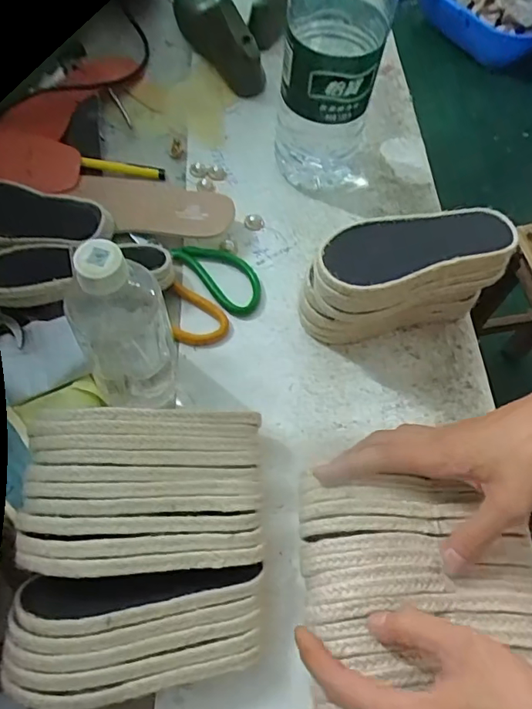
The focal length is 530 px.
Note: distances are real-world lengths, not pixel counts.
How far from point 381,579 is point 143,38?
0.70m

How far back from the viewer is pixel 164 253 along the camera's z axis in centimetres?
51.0

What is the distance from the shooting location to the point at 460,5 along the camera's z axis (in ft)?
5.07

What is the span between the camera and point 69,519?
34.9cm

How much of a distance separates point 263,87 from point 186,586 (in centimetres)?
56.3

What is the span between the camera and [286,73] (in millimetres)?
490

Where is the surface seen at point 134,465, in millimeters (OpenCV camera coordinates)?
(-92, 78, 374)

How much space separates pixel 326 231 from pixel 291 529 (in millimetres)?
307

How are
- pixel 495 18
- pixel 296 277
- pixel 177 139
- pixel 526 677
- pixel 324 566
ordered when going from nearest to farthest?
pixel 526 677 → pixel 324 566 → pixel 296 277 → pixel 177 139 → pixel 495 18

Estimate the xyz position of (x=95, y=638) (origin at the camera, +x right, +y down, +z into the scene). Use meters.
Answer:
(-0.106, 0.177, 0.332)

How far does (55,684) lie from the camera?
322 millimetres

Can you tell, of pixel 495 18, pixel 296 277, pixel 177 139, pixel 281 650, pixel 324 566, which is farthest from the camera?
pixel 495 18

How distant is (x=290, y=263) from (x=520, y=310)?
2.299 feet

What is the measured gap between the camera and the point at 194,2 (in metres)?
0.70

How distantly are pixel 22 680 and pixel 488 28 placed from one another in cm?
179.9

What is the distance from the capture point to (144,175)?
58.6cm

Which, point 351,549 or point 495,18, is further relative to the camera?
point 495,18

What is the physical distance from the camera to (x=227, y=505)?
38.4cm

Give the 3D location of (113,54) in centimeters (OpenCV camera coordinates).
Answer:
(-20.0, -39.4, 70.1)

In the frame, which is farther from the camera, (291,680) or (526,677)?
(291,680)

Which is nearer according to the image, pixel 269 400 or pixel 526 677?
pixel 526 677

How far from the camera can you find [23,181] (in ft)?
1.80

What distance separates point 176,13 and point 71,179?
31.3cm
